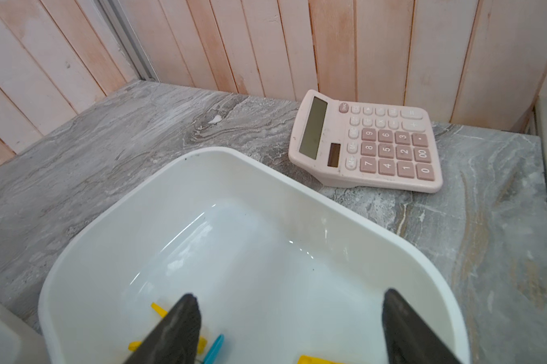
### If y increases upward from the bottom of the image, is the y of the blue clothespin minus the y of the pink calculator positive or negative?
negative

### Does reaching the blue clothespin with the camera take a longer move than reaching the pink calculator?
no

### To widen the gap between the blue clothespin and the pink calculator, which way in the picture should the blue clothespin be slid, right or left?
left

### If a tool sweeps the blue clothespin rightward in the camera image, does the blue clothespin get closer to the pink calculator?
yes

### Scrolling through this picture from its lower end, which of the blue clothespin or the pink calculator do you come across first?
the blue clothespin

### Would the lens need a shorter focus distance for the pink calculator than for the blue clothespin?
no

